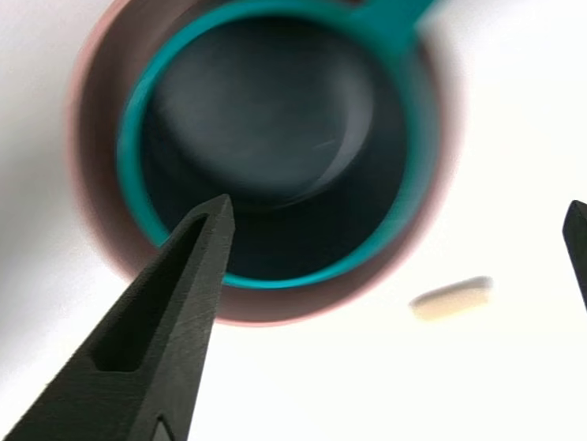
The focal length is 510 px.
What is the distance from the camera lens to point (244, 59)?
24.1 cm

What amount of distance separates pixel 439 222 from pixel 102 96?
21.4 cm

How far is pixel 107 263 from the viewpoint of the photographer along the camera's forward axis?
27.8 centimetres

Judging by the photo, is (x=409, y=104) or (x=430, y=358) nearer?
(x=409, y=104)

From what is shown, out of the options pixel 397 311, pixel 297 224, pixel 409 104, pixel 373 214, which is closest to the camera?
pixel 409 104

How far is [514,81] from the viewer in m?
0.31

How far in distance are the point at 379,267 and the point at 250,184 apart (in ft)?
0.25

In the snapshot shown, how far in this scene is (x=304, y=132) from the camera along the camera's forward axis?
10.21 inches

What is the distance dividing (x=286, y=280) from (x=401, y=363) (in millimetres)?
174

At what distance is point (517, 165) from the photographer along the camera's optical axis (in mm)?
332

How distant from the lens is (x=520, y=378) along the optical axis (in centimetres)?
40.6

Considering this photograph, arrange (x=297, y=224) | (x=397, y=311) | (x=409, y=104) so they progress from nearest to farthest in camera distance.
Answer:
(x=409, y=104)
(x=297, y=224)
(x=397, y=311)

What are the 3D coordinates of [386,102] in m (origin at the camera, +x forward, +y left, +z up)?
(0.234, -0.043, 0.054)

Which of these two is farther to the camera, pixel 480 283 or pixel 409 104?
pixel 480 283

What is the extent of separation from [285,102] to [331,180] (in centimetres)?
4.6

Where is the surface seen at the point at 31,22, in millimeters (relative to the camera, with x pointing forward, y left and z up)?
(234, 110, 84)

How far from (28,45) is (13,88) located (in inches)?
0.77

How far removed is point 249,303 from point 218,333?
83 mm

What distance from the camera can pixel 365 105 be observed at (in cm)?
25.0

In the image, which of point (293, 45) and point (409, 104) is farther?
point (293, 45)

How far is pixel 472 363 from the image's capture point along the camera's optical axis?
1.255 ft

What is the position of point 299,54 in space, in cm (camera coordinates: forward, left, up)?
(24.4, -0.3, 7.8)

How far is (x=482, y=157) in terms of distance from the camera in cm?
32.1
